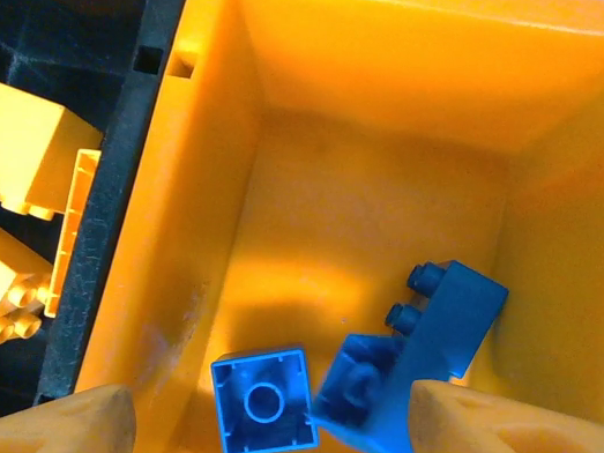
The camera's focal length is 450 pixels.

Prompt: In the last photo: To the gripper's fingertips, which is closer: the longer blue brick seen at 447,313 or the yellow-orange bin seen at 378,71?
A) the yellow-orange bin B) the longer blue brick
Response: B

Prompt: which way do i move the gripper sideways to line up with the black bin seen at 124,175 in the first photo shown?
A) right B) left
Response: B

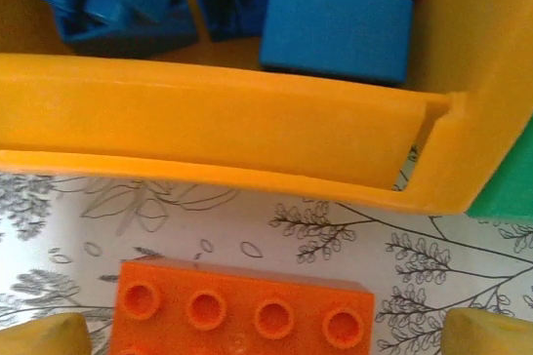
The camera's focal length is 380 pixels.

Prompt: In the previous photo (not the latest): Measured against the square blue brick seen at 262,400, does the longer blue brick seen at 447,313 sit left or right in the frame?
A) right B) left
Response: A

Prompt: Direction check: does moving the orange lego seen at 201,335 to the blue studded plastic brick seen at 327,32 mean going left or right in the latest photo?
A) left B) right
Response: B

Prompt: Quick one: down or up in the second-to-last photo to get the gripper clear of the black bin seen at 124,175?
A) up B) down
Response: B

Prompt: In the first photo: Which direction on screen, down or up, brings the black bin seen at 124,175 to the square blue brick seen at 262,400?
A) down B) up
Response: A

